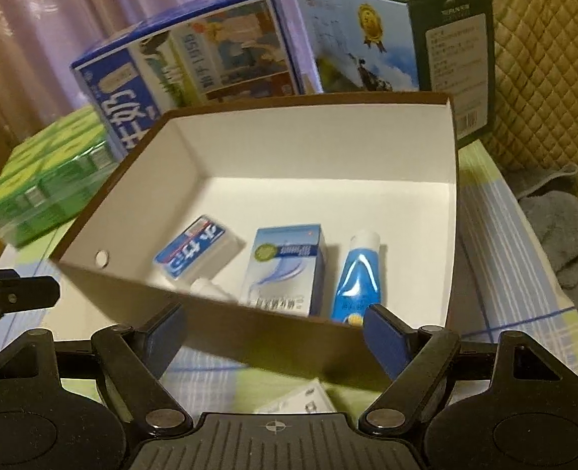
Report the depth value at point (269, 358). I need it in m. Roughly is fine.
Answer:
Roughly 0.28 m.
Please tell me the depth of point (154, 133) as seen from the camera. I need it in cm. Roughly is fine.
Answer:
Maybe 43 cm.
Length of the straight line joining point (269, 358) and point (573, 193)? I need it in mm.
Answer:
Around 660 mm.
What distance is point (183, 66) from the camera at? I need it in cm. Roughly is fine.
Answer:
I'd estimate 42 cm.
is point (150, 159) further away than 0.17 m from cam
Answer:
Yep
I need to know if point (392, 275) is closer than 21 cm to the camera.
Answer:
Nope
